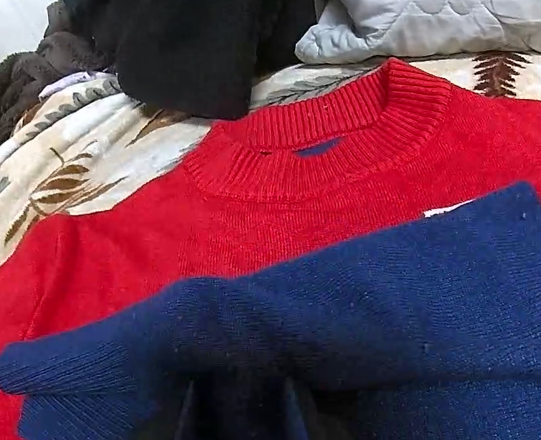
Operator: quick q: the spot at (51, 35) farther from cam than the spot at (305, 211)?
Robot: yes
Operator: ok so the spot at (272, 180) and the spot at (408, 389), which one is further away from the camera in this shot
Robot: the spot at (272, 180)
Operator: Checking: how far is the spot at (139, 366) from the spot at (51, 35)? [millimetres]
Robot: 586 mm
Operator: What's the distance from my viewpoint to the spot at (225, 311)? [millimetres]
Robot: 111 mm
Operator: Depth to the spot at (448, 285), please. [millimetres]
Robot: 110 mm
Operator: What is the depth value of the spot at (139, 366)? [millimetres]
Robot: 106 mm
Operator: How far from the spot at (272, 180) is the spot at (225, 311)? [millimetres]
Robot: 91 mm
